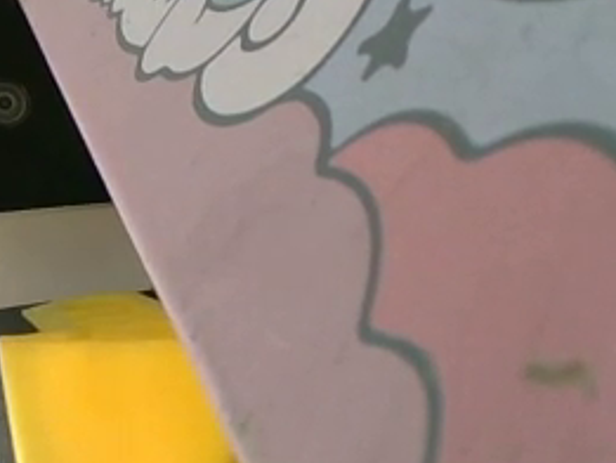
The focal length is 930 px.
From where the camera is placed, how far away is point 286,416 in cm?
6.2

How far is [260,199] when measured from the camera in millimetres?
77

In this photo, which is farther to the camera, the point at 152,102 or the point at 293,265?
the point at 152,102

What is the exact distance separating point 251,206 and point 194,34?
2.9cm

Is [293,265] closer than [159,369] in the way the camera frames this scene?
Yes

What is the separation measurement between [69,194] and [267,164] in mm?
117

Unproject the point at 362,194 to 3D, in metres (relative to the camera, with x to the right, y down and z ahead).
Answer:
(0.004, -0.003, 0.068)

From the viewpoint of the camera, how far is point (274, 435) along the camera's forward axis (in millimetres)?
62

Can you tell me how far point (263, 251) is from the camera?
0.241 feet

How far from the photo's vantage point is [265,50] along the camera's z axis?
3.43 inches

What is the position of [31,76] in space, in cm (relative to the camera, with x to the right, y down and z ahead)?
(-5.3, -2.9, 18.2)

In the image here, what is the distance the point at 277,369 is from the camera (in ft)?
0.214

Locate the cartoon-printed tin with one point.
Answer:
[607, 178]

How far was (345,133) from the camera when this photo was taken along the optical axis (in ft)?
0.240

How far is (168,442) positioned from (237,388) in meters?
0.044

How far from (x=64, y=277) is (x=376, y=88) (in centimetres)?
12.7

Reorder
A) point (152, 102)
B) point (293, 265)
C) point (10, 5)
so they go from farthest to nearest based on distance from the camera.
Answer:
point (10, 5) → point (152, 102) → point (293, 265)

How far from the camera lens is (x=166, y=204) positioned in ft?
0.282
